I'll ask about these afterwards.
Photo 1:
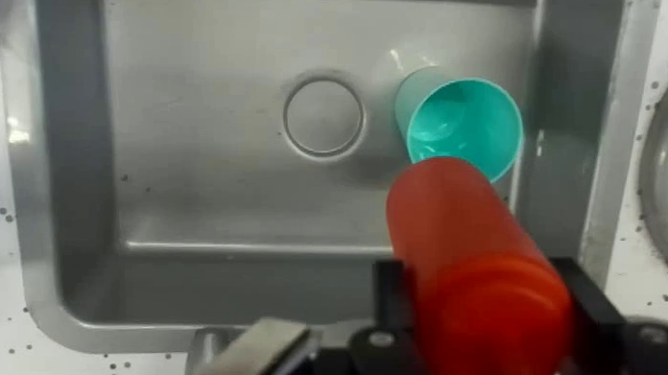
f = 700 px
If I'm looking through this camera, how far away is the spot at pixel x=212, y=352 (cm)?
27.8
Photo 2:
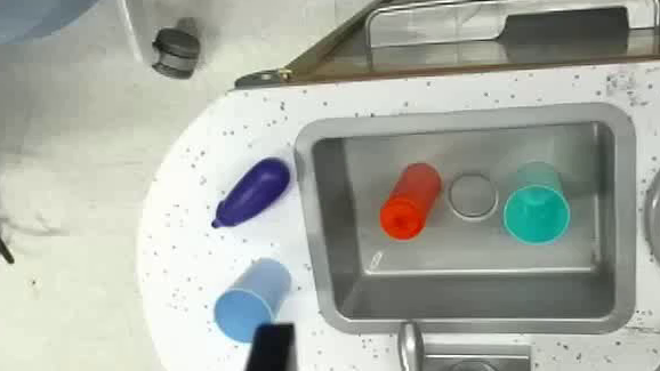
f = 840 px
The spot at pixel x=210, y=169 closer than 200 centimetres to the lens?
yes
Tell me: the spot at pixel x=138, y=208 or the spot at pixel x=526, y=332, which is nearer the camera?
spot at pixel x=526, y=332
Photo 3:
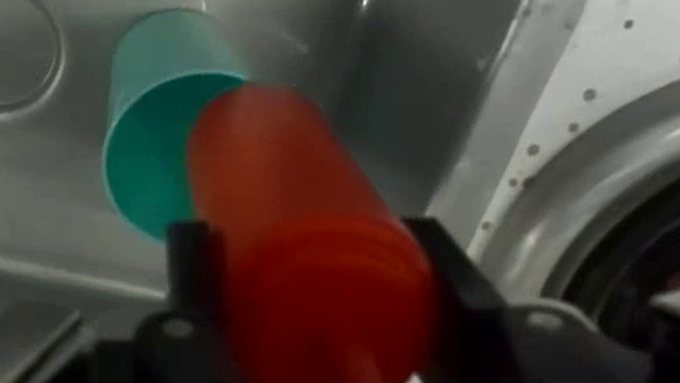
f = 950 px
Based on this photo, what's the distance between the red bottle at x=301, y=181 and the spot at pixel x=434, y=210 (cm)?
7.4
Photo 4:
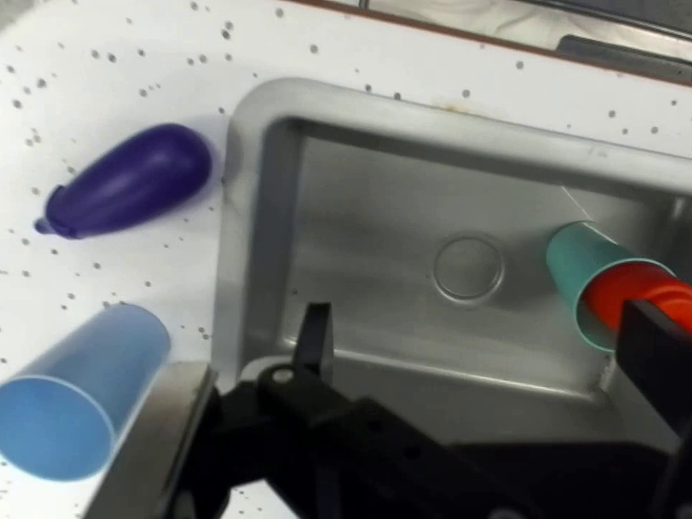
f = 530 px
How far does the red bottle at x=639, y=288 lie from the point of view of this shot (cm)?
20.3
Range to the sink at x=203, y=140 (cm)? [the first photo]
34.7
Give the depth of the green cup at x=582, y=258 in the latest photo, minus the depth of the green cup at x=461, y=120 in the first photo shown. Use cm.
-5.7
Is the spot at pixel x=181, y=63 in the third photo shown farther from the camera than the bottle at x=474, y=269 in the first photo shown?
yes
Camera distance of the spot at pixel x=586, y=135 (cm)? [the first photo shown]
28.6
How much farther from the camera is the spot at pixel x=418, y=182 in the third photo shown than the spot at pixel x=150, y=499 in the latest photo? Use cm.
15.2
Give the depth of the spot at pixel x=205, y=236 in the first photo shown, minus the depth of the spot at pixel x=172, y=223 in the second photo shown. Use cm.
-35.5
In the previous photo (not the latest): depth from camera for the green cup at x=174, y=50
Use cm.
22.5
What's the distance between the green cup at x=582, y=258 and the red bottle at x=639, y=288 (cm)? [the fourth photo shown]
4.2
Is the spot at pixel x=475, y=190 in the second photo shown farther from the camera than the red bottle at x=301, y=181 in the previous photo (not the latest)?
yes
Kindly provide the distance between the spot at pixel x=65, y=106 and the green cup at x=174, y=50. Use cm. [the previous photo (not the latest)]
6.4
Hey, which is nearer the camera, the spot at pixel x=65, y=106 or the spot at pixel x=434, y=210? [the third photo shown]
spot at pixel x=434, y=210
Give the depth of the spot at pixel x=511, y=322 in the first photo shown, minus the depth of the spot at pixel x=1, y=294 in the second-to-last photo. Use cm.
-13.6
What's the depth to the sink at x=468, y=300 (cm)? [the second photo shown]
68.8
